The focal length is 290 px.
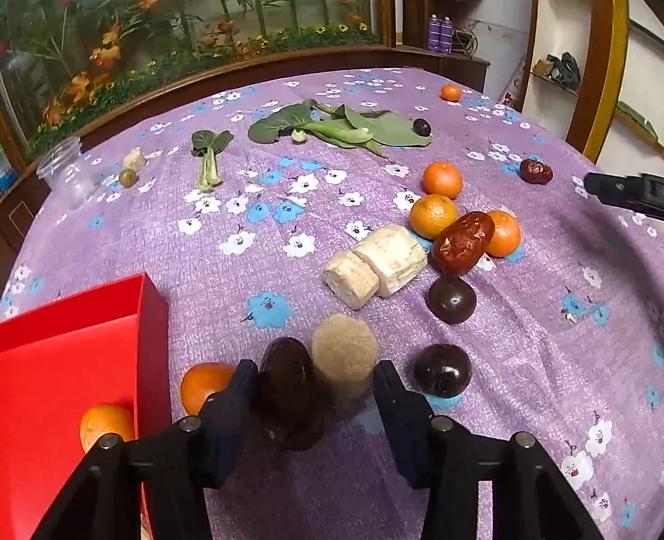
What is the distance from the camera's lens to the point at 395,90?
455mm

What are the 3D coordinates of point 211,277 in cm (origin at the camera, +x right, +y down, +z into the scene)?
(-8.0, 0.4, 18.2)

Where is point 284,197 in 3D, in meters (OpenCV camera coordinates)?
(-0.038, -0.059, 0.230)

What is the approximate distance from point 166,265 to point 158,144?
0.29 m

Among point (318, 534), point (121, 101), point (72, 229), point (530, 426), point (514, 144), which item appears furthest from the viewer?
point (121, 101)

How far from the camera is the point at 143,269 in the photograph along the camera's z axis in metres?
0.19

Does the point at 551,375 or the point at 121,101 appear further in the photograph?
the point at 121,101

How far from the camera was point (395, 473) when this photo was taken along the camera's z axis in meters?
0.10

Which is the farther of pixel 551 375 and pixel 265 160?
pixel 265 160

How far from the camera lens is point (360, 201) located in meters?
0.22

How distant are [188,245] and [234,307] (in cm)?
7.6

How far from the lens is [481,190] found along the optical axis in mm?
238

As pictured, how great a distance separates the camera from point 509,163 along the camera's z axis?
0.920ft

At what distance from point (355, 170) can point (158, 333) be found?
20.6cm

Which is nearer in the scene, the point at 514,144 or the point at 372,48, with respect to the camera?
the point at 514,144

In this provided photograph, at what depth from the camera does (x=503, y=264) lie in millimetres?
182

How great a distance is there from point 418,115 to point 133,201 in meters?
0.38

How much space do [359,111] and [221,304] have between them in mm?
335

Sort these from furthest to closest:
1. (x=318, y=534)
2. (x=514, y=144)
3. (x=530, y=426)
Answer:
(x=514, y=144)
(x=530, y=426)
(x=318, y=534)

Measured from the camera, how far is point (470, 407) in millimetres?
121

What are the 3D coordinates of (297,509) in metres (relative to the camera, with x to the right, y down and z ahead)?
(-0.014, 0.104, 0.095)

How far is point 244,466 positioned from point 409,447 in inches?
3.32

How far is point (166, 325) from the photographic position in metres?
0.16
